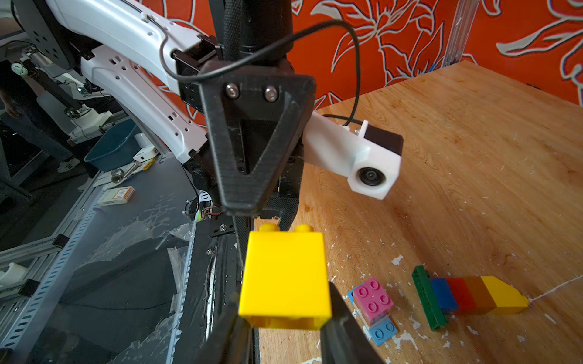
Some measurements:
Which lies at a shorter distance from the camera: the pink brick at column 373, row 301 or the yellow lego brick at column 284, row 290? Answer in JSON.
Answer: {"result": "yellow lego brick"}
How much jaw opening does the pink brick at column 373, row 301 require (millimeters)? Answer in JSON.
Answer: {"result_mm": 35}
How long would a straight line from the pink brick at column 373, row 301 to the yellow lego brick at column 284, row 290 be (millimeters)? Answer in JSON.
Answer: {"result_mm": 210}
